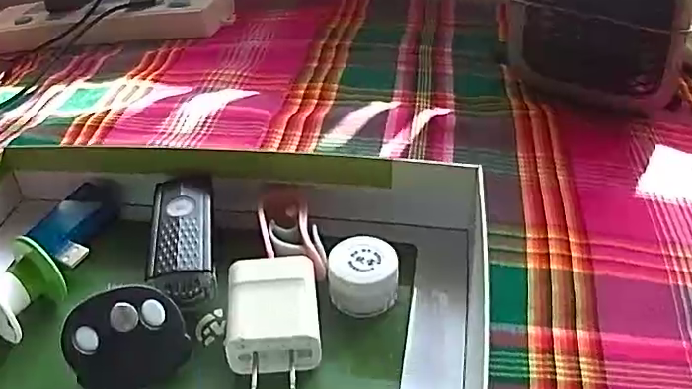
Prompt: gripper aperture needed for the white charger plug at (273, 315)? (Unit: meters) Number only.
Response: 0.033

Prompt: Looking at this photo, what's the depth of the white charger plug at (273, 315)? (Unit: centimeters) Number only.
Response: 21.1

